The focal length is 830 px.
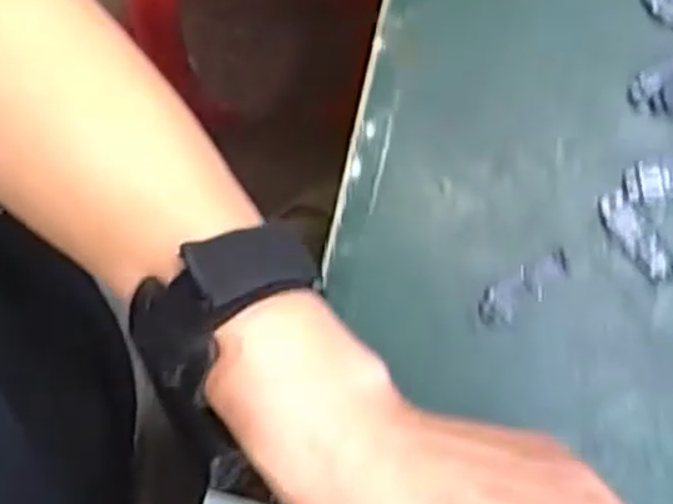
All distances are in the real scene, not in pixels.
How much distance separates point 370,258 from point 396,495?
0.117m

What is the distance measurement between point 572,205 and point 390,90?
0.285 ft

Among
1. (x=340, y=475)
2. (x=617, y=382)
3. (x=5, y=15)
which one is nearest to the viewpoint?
(x=340, y=475)

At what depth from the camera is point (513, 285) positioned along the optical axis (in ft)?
1.055

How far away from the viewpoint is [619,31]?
34.2cm

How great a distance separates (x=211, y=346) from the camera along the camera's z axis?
0.817 feet

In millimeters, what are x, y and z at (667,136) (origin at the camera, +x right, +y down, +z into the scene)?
(135, -47, 335)

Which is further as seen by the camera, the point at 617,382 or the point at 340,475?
the point at 617,382

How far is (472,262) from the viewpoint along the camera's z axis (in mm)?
326

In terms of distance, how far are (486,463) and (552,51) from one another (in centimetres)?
18.0

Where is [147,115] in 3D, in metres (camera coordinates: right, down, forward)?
(-0.062, -0.045, 0.275)

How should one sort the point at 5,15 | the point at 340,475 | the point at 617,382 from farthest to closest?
1. the point at 617,382
2. the point at 5,15
3. the point at 340,475

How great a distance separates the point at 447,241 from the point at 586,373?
2.92 inches

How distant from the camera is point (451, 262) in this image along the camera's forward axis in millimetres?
327

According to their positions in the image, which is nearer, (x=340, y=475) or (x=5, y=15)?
(x=340, y=475)

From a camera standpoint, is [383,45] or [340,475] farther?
[383,45]

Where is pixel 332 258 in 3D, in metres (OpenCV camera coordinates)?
(-0.001, 0.003, 0.332)

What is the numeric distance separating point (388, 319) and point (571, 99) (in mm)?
117

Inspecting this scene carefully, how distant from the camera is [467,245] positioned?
0.328m

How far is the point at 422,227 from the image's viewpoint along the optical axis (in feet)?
1.088

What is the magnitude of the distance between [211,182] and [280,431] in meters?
0.085

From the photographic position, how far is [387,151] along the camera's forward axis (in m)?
0.337

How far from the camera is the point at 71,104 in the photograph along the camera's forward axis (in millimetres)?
264
